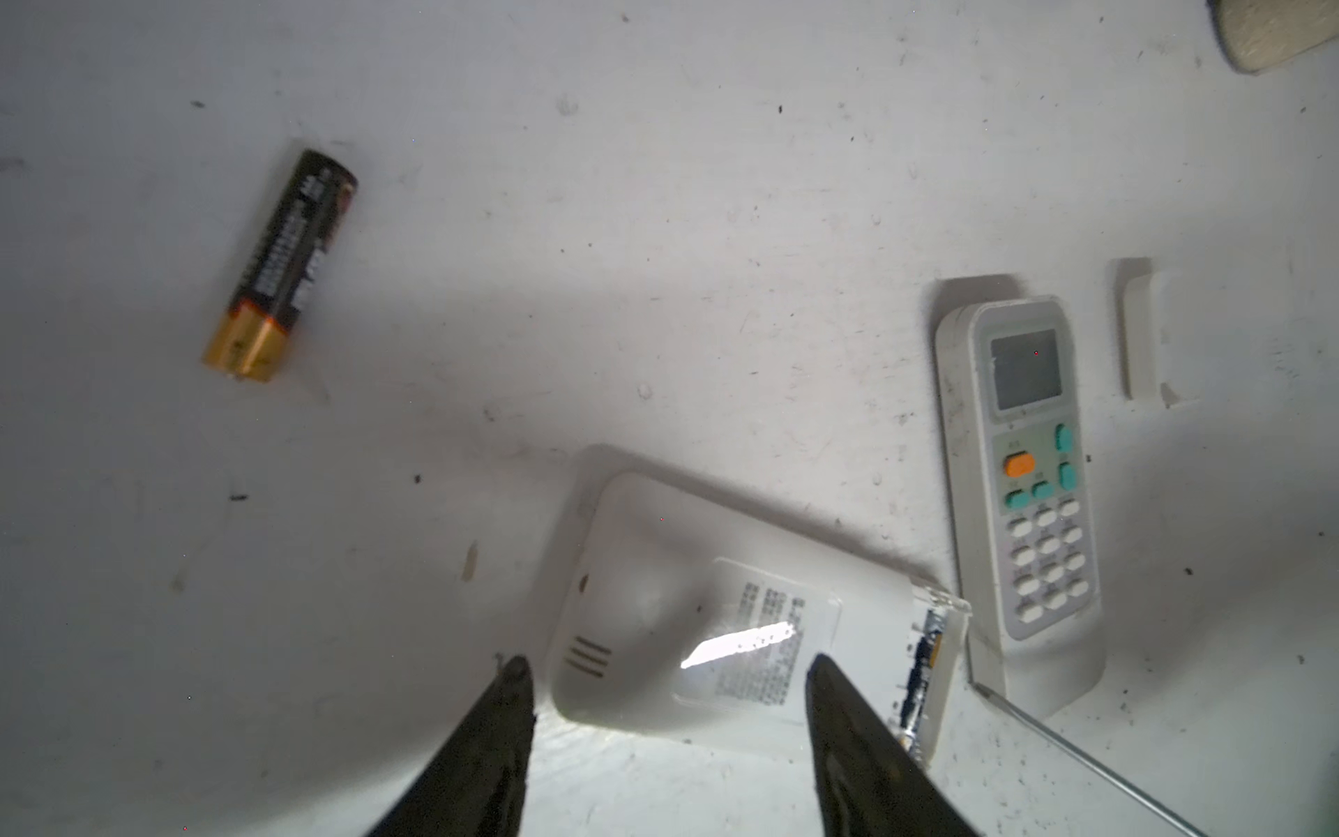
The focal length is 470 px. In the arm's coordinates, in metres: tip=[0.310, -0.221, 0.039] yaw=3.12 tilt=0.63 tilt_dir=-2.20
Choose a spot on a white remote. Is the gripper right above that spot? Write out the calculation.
White remote: pixel (1001, 344)
Where the gripper would land: (636, 646)
Gap right in the picture ≈ 0.126 m
Gap up in the picture ≈ 0.073 m
Picture right, in the arm's axes = (cos(yaw), sin(yaw)) = (cos(3.12), sin(3.12)) = (-1.000, 0.022)
Picture up, in the arm's axes = (-sin(yaw), cos(yaw)) = (-0.022, -1.000)
Move = gap right × picture right + gap up × picture up = 0.126 × (-1.000, 0.022) + 0.073 × (-0.022, -1.000) = (-0.128, -0.070) m
Target = tip + move = (0.310, -0.221) + (-0.128, -0.070) = (0.182, -0.291) m
Distance to move = √((-0.128)² + (-0.070)²) = 0.146 m
Lined up (within 0.02 m)? 0.146 ≥ 0.02, so no
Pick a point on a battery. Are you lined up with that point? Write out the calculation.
Battery: pixel (248, 344)
Where the gripper would land: (636, 646)
Gap right in the picture ≈ -0.074 m
Gap up in the picture ≈ 0.062 m
Picture right, in the arm's axes = (cos(yaw), sin(yaw)) = (cos(3.12), sin(3.12)) = (-1.000, 0.022)
Picture up, in the arm's axes = (-sin(yaw), cos(yaw)) = (-0.022, -1.000)
Move = gap right × picture right + gap up × picture up = -0.074 × (-1.000, 0.022) + 0.062 × (-0.022, -1.000) = (0.073, -0.064) m
Target = tip + move = (0.310, -0.221) + (0.073, -0.064) = (0.383, -0.285) m
Distance to move = √(0.073² + (-0.064)²) = 0.097 m
Lined up (within 0.02 m)? 0.097 ≥ 0.02, so no
